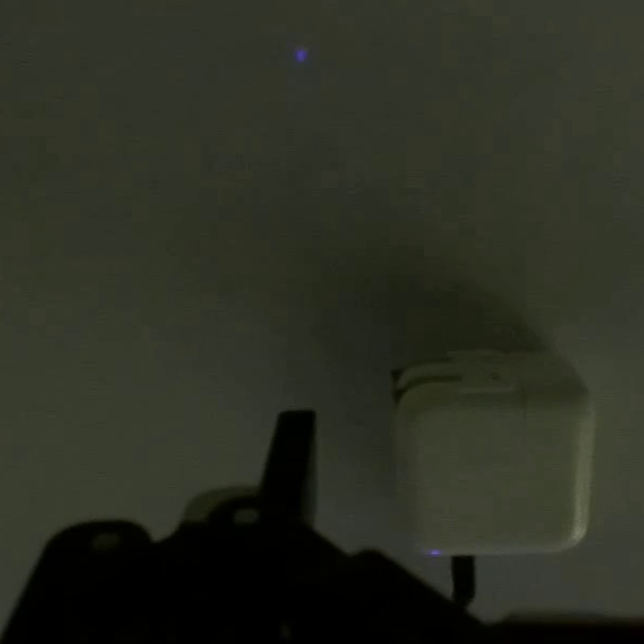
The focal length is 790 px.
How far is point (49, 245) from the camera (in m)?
0.191
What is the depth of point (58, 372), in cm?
20.2
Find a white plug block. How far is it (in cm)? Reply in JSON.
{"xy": [492, 411], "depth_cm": 17.3}
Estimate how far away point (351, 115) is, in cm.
18.2
